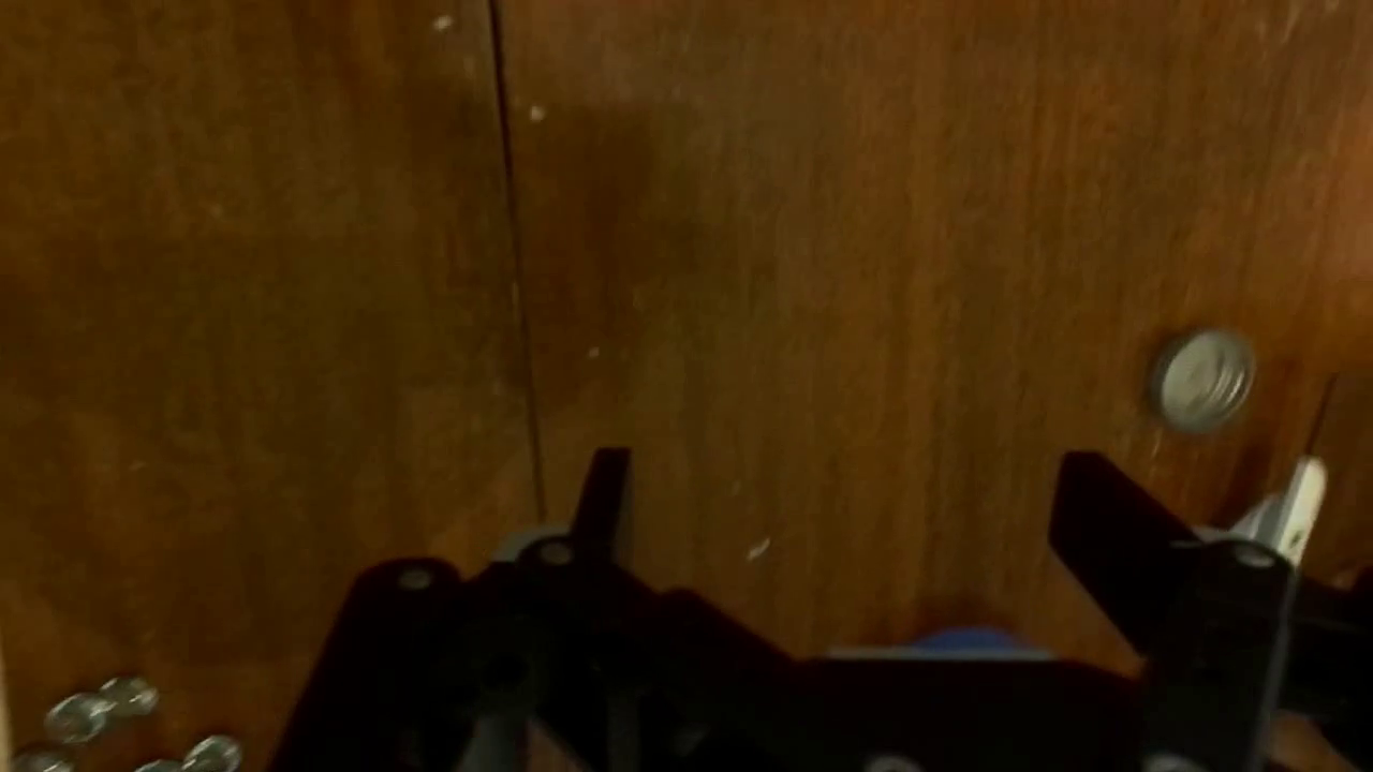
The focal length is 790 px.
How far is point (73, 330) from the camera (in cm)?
26.6
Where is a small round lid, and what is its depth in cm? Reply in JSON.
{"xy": [1202, 380], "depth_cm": 34.6}
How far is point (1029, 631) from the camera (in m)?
0.375
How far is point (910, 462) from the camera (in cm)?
33.4
